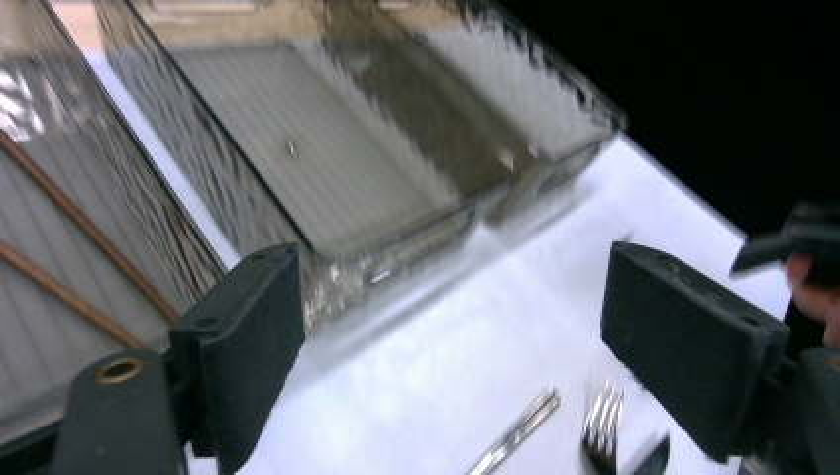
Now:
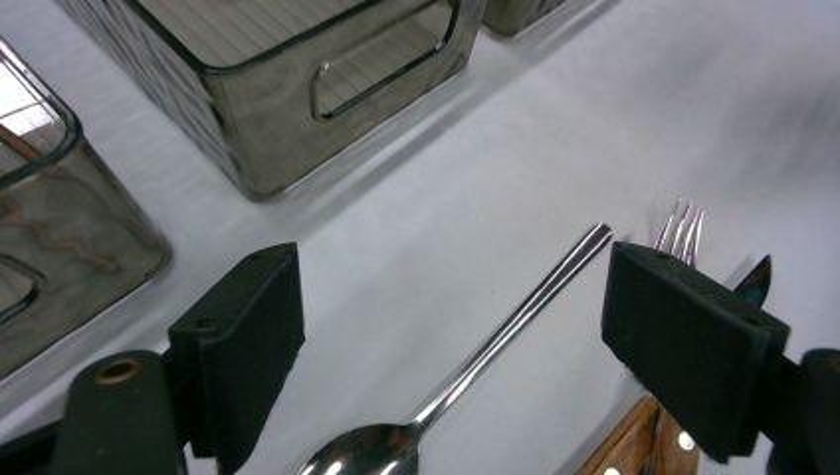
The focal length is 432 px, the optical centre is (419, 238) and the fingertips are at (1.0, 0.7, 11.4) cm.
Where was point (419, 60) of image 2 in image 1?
[438, 247]
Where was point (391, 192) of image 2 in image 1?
[399, 342]
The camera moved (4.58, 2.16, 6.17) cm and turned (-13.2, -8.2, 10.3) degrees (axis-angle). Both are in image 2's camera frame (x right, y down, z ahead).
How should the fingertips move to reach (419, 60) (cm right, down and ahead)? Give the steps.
In image 1: (438, 247)
Lens distortion: small
Without the rotation = (438, 247) rotated by (13.2, 8.2, -10.3) degrees = (494, 136)
Parallax in y = 136 − 60 = 76 px
Pixels from centre = 136 − 238 = -102 px
Depth = (focal length × move down − pixels from centre × move ahead) / parallax = (432 × 2.16 − (-102) × 6.17) / 76 = (933.12 − (-629.34)) / 76 = 1562.46 / 76 = 20.6 cm
Right of the camera = (x − centre x) × depth / focal length = (419 − 419) × 20.6 / 432 = 0.0 cm
Down from the camera = (y − centre y) × depth / focal length = (60 − 238) × 20.6 / 432 = -8.5 cm
Offset = (right, down, depth) − fingertips = (0.0, -8.5, 20.6) − (1.0, 0.7, 11.4) = (-1.0, -9.2, 9.2) cm
Between the fingers? no
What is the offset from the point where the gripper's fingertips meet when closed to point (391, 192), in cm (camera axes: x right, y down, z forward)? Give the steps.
In image 1: (399, 342)
Lens distortion: small
Without the rotation = (399, 342) rotated by (13.2, 8.2, -10.3) degrees = (470, 238)
Parallax in x = 470 − 391 = 79 px
Pixels from centre = 470 − 419 = 51 px
Depth = (focal length × move right − pixels from centre × move ahead) / parallax = (432 × 4.58 − 51 × 6.17) / 79 = (1978.56 − 314.67) / 79 = 1663.89 / 79 = 21.1 cm
Right of the camera = (x − centre x) × depth / focal length = (391 − 419) × 21.1 / 432 = -1.4 cm
Down from the camera = (y − centre y) × depth / focal length = (192 − 238) × 21.1 / 432 = -2.2 cm
Offset = (right, down, depth) − fingertips = (-1.4, -2.2, 21.1) − (1.0, 0.7, 11.4) = (-2.4, -2.9, 9.7) cm
Between the fingers? no
